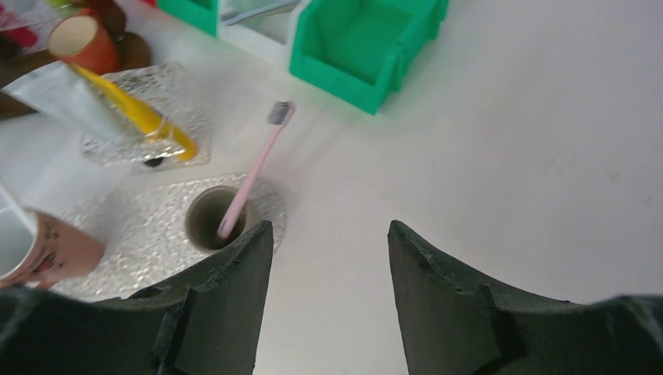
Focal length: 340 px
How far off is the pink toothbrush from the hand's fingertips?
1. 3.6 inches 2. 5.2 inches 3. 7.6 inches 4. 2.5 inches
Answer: 2. 5.2 inches
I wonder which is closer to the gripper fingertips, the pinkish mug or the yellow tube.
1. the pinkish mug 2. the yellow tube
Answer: 2. the yellow tube
